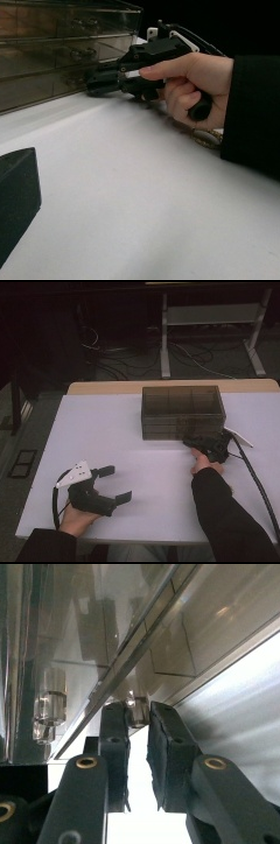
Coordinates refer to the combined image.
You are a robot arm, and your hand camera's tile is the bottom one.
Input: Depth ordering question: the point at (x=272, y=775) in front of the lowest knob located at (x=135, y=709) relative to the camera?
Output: Yep
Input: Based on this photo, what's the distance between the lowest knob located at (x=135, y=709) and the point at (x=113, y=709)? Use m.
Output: 0.009 m
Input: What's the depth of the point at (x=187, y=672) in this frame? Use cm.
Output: 8.0 cm
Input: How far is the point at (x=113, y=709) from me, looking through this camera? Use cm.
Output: 9.3 cm
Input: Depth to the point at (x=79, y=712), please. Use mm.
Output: 93 mm
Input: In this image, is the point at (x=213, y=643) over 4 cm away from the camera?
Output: Yep
